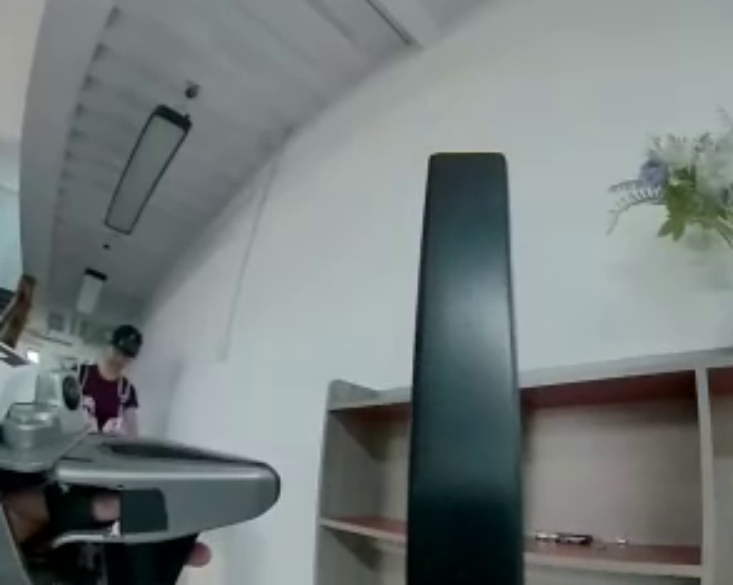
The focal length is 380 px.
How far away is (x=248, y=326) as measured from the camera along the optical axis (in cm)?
154.7

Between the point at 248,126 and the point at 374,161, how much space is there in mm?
1278

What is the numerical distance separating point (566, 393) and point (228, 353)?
1.444 metres

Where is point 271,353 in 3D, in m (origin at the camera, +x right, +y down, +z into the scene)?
(-0.324, 0.196, 1.301)

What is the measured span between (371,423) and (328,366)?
0.284m

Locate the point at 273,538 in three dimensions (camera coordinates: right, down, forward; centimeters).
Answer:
(-30.2, 66.9, 94.4)

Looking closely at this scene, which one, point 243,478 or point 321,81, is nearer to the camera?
point 243,478

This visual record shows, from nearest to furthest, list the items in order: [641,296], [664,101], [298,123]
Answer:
[641,296] → [664,101] → [298,123]

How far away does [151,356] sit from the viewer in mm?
2929

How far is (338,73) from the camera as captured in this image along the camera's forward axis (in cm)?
190.1

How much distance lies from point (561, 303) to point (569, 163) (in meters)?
0.320

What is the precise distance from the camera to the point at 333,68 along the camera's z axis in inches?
74.08

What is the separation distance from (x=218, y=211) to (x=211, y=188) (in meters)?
0.161

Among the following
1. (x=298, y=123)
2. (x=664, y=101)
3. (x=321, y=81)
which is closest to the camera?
(x=664, y=101)

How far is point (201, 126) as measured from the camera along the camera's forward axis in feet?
7.484

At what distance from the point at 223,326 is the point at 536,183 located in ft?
4.853

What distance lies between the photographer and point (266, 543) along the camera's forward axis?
0.966 metres

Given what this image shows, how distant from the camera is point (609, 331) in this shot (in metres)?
0.499

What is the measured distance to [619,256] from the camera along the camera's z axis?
0.542m

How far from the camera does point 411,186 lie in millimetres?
1080

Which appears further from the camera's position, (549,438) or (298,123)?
(298,123)

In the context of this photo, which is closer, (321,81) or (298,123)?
(321,81)

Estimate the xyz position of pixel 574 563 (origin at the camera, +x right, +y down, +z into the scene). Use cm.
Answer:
(21.5, 28.9, 29.3)
